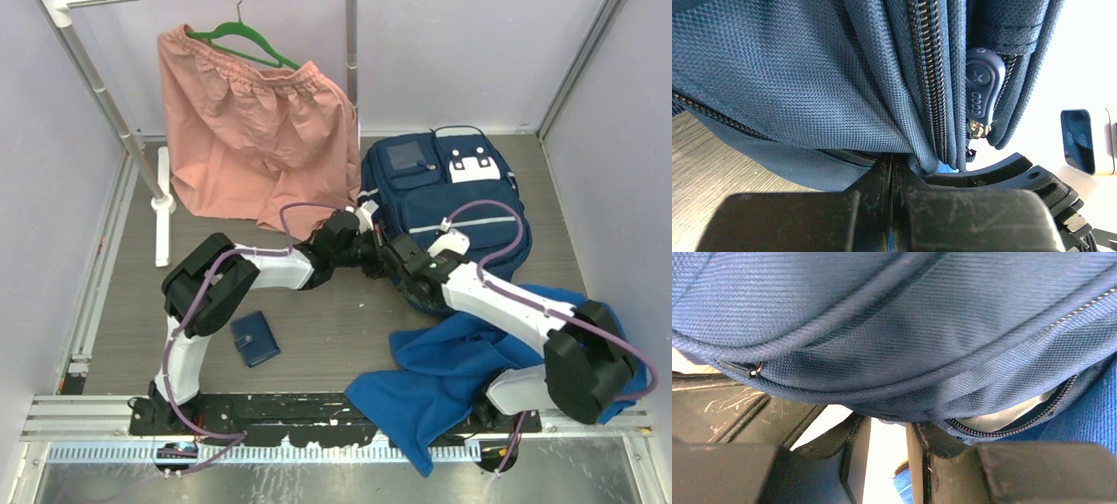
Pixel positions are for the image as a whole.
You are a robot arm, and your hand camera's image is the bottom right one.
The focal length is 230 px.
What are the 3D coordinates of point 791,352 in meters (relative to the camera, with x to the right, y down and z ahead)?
(-0.036, -0.010, 0.081)

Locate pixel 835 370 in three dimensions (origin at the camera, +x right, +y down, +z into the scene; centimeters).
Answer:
(-2.2, -0.4, 8.7)

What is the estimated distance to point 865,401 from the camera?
0.095 metres

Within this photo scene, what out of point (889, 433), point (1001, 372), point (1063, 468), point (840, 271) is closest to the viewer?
point (1063, 468)

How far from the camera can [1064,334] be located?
9.0 cm

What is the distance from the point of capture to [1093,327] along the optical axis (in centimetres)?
8.7

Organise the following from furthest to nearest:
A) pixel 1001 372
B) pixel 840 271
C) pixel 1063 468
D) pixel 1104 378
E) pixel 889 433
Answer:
pixel 889 433 → pixel 1104 378 → pixel 1001 372 → pixel 840 271 → pixel 1063 468

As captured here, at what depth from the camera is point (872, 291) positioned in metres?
0.073

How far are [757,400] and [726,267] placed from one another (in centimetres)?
5.7

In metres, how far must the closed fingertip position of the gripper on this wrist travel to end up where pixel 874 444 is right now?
0.086

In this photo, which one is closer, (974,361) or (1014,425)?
(974,361)

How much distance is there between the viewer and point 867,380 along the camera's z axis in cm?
8.8

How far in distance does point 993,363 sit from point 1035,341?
17mm

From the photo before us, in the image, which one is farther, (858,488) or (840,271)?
(858,488)

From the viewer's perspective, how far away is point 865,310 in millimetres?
77

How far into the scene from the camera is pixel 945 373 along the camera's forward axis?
8.6 cm

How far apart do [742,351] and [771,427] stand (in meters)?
0.043

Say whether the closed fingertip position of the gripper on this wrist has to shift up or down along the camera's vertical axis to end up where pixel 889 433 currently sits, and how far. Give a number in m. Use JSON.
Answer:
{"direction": "down", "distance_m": 0.032}

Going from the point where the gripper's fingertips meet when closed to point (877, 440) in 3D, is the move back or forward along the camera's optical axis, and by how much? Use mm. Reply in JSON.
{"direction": "forward", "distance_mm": 71}

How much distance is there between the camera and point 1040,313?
0.076 m

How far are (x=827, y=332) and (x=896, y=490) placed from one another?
0.188 m

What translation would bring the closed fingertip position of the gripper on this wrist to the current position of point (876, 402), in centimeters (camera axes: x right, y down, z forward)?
(-0.4, -0.9, -5.2)

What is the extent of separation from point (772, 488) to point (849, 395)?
6.0 centimetres

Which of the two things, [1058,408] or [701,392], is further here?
[1058,408]

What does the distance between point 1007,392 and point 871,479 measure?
0.585ft

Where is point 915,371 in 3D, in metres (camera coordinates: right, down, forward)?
(0.009, -0.003, 0.087)

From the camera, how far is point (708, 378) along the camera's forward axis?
0.096m
